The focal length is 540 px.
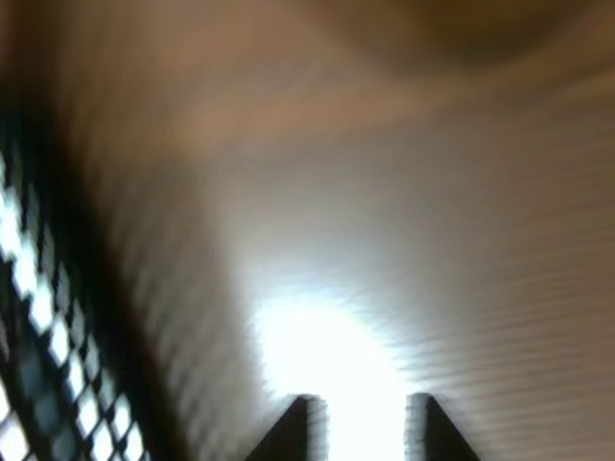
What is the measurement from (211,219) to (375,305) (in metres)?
0.066

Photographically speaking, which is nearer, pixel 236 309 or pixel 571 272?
pixel 571 272

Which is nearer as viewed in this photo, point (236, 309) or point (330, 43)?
point (330, 43)

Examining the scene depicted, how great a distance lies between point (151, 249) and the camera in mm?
200

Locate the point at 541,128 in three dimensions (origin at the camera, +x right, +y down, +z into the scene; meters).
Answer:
(0.076, -0.033, 0.167)

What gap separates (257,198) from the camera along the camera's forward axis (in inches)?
7.43

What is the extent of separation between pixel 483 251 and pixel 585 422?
0.080 meters

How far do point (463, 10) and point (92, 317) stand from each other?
15.7cm

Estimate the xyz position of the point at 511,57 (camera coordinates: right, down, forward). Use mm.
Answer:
(64, -54, 163)

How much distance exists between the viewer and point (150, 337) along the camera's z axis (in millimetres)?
209

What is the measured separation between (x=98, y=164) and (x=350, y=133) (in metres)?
0.088

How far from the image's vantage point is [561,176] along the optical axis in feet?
0.558

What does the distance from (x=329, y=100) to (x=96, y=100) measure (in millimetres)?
78

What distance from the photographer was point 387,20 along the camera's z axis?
0.167 meters

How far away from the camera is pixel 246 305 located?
200mm

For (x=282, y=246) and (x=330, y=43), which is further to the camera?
(x=282, y=246)

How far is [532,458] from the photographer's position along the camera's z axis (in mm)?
199

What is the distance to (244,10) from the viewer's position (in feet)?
0.567

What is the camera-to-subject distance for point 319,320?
197mm

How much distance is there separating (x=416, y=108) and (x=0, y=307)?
0.133m

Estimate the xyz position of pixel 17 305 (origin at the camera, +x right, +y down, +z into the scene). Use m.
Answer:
(-0.080, 0.021, 0.158)
